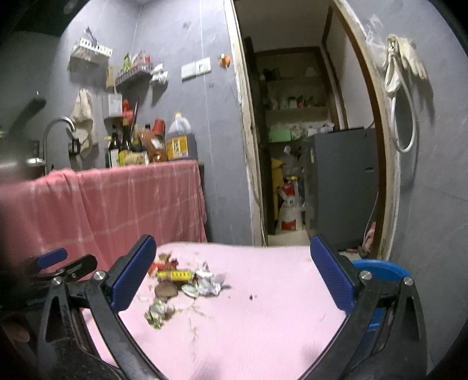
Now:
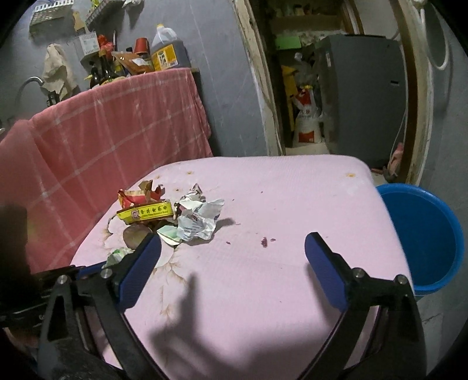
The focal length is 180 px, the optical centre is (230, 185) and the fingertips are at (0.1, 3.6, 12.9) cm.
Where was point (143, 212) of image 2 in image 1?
[173, 275]
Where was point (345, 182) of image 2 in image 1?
[304, 265]
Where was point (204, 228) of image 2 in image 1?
[214, 288]
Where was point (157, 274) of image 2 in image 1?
[184, 312]
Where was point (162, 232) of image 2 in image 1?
[185, 288]
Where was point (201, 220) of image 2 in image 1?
[213, 283]
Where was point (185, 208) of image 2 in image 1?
[200, 276]
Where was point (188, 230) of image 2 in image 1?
[206, 288]
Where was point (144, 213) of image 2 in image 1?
[173, 276]
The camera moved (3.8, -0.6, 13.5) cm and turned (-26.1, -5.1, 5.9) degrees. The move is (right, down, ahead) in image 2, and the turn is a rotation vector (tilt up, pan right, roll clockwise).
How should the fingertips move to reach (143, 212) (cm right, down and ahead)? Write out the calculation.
Same point in image 1: (173, 275)
Lens distortion: large, but it mostly cancels out here
With the camera's turn undone = (173, 275) rotated by (26.1, 5.1, -5.9) degrees = (200, 189)
Disparity in x = 200 - 143 = 57 px
Pixels from centre = 200 - 230 = -30 px
Depth = (focal length * move right - pixels from centre * move ahead) / disparity = (180 * 3.8 - (-30) * 13.5) / 57 = (684 - (-405)) / 57 = 1089 / 57 = 19.1 cm
Right of the camera: about -10.2 cm
Down from the camera: about 3.2 cm
Offset = (right, down, depth) - fingertips = (-10.2, 3.2, 19.1) - (0.1, 3.6, 12.9) = (-10.3, -0.4, 6.2) cm
Would closing now pinch that exact spot? no
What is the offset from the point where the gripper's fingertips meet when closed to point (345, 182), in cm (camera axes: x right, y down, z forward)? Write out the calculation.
Same point in image 1: (304, 265)
Lens distortion: too large to triangulate
Estimated depth: about 19.8 cm
Right of the camera: about 14.9 cm
Down from the camera: about -0.4 cm
Offset = (right, down, depth) - fingertips = (14.9, -0.4, 19.8) - (0.1, 3.6, 12.9) = (14.8, -4.0, 6.9) cm
Would closing now pinch that exact spot? no
